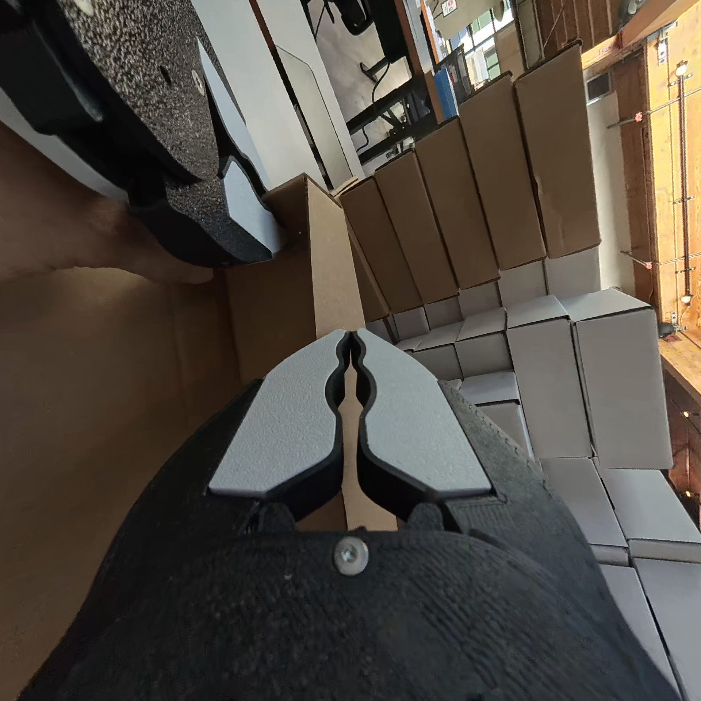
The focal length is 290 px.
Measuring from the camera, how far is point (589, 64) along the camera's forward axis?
4.20 meters

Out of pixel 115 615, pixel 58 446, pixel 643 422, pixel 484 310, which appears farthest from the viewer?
pixel 484 310

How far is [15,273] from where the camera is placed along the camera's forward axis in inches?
3.22

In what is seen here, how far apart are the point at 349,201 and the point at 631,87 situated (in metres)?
7.36

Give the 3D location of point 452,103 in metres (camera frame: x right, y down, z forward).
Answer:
(0.441, -1.071, 1.275)

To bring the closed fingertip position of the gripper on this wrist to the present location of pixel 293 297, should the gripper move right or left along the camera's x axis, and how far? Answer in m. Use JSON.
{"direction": "left", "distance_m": 0.036}

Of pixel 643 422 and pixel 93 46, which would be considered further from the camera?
pixel 643 422

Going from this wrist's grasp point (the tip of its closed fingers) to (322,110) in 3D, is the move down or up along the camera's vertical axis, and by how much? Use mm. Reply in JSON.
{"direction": "up", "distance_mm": 339}

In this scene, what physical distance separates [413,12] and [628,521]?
2.13 m

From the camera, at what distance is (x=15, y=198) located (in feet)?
0.23

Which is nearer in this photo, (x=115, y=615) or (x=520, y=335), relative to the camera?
(x=115, y=615)

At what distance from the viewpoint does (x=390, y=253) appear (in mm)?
329

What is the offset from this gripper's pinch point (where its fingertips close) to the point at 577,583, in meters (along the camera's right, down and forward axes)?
(0.038, 0.047, -0.095)

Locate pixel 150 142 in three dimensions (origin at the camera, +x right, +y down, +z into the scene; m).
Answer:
(-0.041, -0.043, 0.061)

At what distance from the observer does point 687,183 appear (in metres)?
4.45

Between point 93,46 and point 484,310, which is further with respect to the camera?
point 484,310

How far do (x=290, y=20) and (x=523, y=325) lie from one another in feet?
1.65

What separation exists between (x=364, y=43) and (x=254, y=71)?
4676 millimetres

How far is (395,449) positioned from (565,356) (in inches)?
11.29

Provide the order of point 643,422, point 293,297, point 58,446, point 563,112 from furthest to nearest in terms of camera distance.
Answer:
1. point 643,422
2. point 563,112
3. point 293,297
4. point 58,446

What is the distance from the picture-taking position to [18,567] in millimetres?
107

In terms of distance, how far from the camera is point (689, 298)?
16.219 feet

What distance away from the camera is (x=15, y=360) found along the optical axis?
117mm

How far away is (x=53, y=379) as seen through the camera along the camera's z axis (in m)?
0.12

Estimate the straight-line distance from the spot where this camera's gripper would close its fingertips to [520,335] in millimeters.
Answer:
227

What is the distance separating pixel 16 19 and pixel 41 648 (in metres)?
0.18

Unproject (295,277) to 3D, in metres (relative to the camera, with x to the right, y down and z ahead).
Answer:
(-0.034, -0.045, 0.182)
